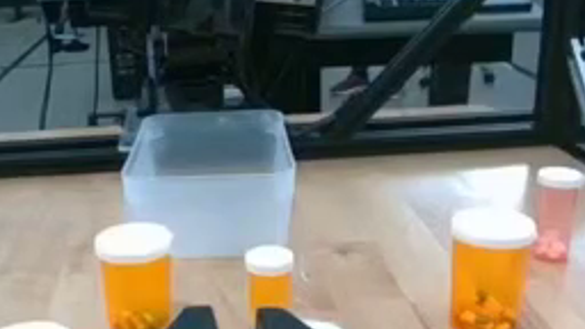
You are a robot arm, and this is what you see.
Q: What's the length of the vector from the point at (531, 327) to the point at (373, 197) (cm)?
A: That's roughly 23 centimetres.
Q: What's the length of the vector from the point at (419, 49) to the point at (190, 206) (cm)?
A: That's roughly 35 centimetres.
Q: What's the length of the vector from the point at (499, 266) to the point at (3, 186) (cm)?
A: That's roughly 48 centimetres.
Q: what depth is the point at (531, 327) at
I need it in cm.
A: The camera is 45 centimetres from the point at (531, 327).
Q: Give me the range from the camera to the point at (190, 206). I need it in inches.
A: About 20 inches.
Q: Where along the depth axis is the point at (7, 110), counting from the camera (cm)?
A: 349 centimetres, roughly.
